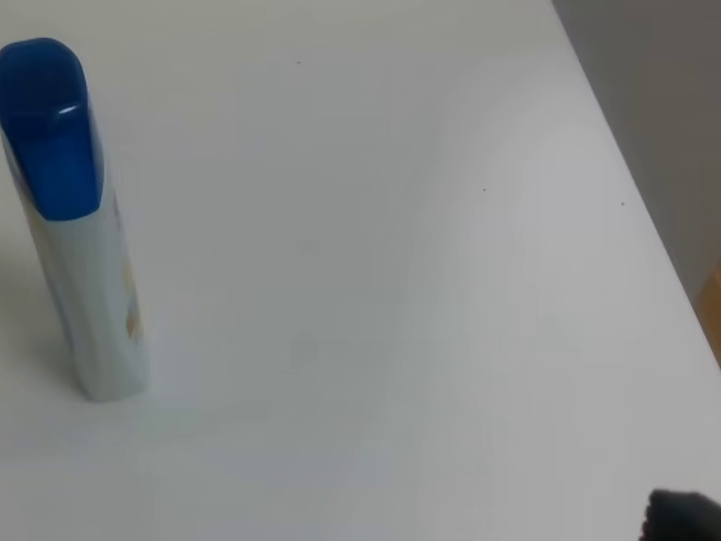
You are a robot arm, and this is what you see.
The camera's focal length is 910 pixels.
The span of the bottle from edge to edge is 3 cm.
